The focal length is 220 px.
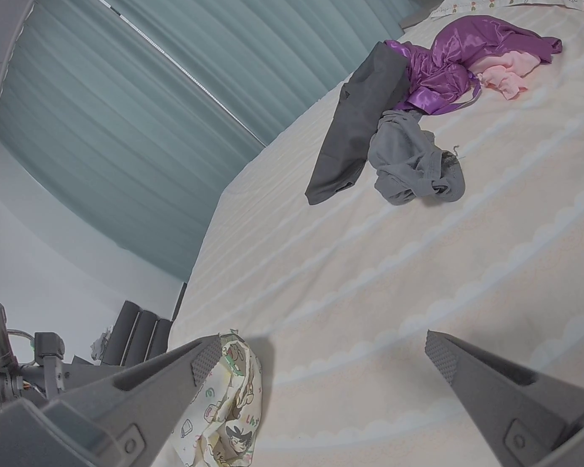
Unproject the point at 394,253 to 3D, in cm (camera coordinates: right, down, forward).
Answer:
(11.6, 2.3, 22.8)

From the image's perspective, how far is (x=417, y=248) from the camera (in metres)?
0.210

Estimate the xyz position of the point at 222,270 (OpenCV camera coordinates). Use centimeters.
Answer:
(-19.1, 10.3, 58.9)

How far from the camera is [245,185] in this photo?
1002 millimetres

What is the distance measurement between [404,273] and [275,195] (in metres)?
0.463

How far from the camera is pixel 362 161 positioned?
0.370m

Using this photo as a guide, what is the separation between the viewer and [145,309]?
1.779 meters

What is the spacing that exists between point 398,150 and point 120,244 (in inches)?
96.34

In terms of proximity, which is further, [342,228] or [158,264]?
[158,264]

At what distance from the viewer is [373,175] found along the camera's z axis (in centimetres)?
33.6

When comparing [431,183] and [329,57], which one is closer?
[431,183]

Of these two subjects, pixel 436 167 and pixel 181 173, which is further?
pixel 181 173

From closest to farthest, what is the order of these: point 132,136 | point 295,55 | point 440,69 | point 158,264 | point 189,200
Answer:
point 440,69, point 295,55, point 132,136, point 189,200, point 158,264

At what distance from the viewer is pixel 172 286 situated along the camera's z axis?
2.194 meters

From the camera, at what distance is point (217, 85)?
3.954 ft

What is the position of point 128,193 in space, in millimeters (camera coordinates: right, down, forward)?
(-1399, -331, 1612)

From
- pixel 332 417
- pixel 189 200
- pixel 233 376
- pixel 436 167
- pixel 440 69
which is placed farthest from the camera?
pixel 189 200

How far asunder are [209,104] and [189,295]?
121.0 cm

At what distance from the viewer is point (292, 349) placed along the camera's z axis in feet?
0.847

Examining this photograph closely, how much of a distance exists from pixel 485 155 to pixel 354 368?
0.931 ft

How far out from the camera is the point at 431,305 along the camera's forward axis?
0.544 ft

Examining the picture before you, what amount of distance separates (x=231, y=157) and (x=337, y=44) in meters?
1.055

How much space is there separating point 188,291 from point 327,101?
0.976 meters
